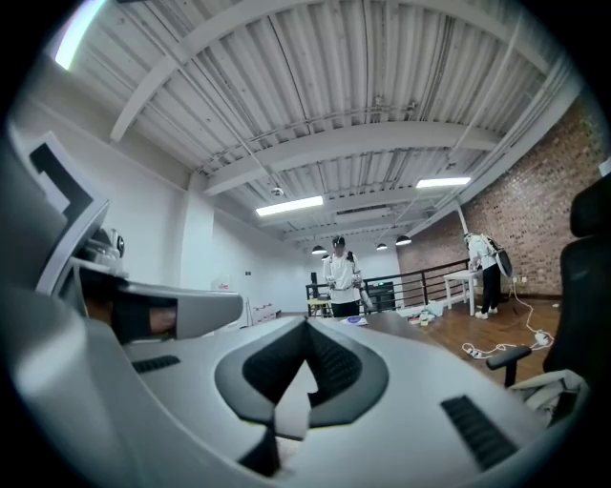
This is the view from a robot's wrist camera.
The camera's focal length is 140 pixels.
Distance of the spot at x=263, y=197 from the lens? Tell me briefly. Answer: Approximately 10.4 feet.
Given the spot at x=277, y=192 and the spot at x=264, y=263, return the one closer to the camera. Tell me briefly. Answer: Going with the spot at x=277, y=192.
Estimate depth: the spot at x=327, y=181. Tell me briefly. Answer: About 9.1 feet from the camera.
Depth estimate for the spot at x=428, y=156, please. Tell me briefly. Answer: Roughly 6.5 feet from the viewpoint.
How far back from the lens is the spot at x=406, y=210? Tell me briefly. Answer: Somewhere near 11.4 feet.
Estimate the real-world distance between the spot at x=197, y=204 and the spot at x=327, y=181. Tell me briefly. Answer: 7.9 feet or so.
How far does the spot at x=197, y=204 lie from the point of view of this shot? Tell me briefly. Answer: Around 6.4 feet.
